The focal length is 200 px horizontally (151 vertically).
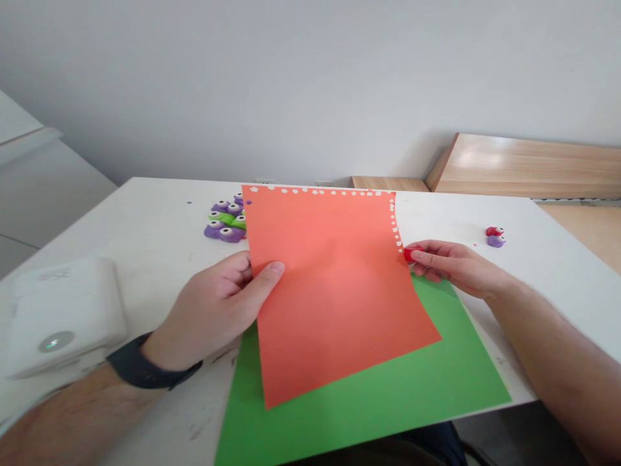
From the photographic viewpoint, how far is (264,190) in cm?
25.6

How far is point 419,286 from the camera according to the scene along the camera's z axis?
288 mm

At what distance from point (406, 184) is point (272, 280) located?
3.290 feet

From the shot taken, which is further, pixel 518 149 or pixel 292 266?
pixel 518 149

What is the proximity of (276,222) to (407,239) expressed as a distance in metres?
0.28

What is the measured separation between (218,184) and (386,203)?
32.8cm

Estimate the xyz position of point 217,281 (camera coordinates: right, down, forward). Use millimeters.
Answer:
(-79, 59, 219)

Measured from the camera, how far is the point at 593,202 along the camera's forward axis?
36.33 inches

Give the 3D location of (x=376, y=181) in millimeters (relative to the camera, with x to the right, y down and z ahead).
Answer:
(339, -353, 986)

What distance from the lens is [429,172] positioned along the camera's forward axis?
956 millimetres

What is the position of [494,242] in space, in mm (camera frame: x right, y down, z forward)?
(366, 28, 321)

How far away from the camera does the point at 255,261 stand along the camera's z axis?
25.0 cm

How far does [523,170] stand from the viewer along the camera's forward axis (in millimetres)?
772

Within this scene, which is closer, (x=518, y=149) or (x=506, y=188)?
(x=518, y=149)

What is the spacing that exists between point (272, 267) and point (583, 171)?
1620 millimetres

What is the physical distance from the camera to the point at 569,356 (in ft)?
0.49

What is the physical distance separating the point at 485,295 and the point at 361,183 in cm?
88.1

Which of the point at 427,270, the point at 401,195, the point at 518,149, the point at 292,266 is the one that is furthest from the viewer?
the point at 518,149

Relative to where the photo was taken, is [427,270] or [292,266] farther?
[427,270]

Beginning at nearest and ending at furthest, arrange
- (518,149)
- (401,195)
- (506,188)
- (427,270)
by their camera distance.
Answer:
1. (427,270)
2. (401,195)
3. (518,149)
4. (506,188)

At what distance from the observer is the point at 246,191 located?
251 millimetres

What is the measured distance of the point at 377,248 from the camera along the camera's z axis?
0.948 feet

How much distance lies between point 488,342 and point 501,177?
113.6cm
